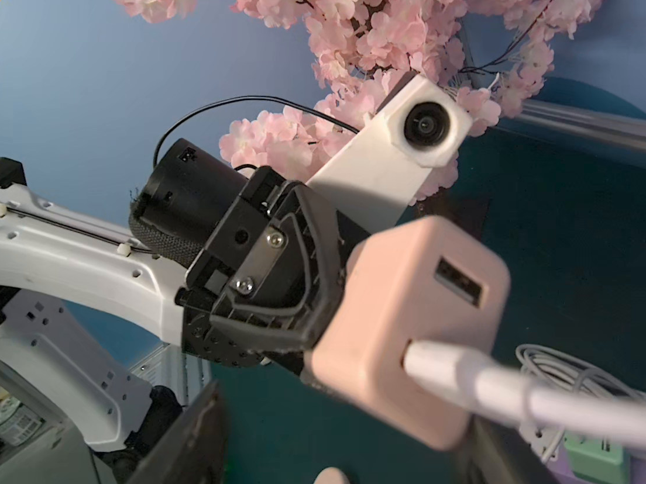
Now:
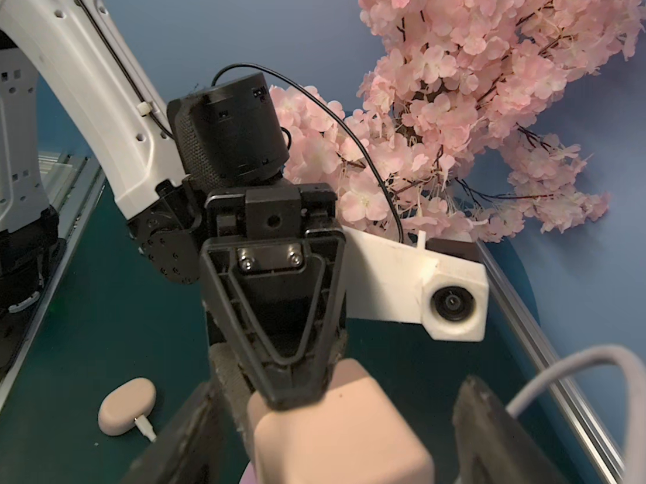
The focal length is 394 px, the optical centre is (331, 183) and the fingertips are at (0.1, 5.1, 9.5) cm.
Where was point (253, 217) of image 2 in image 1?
[223, 251]
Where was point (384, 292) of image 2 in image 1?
[377, 190]
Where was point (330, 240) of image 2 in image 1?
[288, 196]
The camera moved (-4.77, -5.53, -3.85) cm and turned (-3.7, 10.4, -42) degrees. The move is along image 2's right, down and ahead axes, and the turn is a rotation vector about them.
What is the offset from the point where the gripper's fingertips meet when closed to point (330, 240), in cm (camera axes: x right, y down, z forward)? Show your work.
In image 1: (288, 196)
Lens distortion: small
Without the rotation = (288, 196) rotated by (3.7, -10.4, 42) degrees = (231, 114)
Shift in y = 114 - 240 = -126 px
Pixels from centre = 114 - 183 = -69 px
Depth = (focal length * move down - pixels from centre * move ahead) / shift = (394 * (-5.53) - (-69) * (-3.85)) / (-126) = (-2178.82 - 265.65) / (-126) = -2444.47 / (-126) = 19.4 cm
Right of the camera: about -0.1 cm
Down from the camera: about 2.6 cm
From the fingertips = (right, down, depth) - fingertips = (-0.1, 2.6, 19.4) - (0.1, 5.1, 9.5) = (-0.2, -2.5, 9.9) cm
Between the fingers? no
